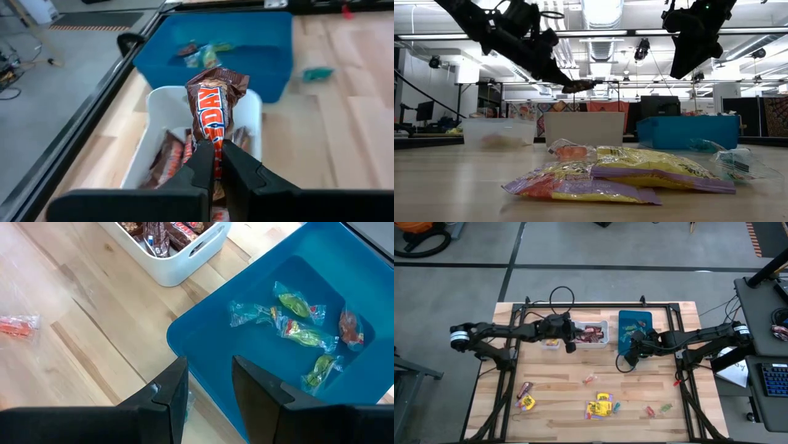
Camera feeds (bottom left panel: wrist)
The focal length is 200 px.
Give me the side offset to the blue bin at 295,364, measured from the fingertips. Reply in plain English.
Relative to the jaws, the side-to-side position of the blue bin at 295,364 is 4.7 inches to the right.
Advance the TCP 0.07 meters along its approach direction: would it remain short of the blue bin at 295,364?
Yes.
